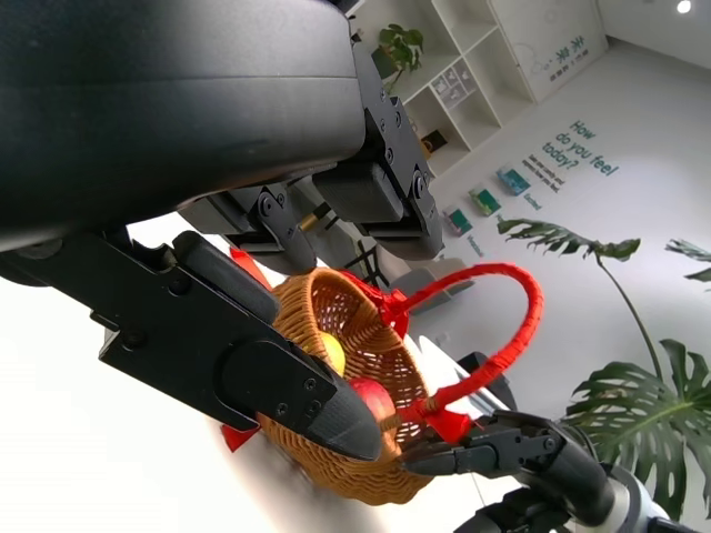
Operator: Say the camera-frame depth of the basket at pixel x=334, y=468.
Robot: Approximately 11.6 in
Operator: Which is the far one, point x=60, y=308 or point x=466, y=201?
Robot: Point x=466, y=201
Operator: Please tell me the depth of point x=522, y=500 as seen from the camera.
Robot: Approximately 11.7 in
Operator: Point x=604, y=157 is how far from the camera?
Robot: Approximately 125.4 in
